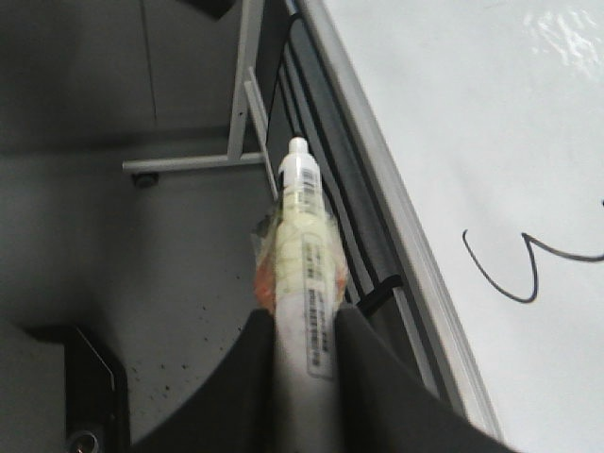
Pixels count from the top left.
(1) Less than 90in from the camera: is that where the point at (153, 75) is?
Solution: yes
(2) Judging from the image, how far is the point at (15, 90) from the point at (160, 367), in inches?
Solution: Just about 27in.
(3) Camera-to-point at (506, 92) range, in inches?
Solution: 13in.
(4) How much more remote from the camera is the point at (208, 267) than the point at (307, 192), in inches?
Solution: Close to 41in.
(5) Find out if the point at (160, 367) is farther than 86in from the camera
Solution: no
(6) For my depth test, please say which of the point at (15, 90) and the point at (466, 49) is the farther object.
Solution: It would be the point at (15, 90).
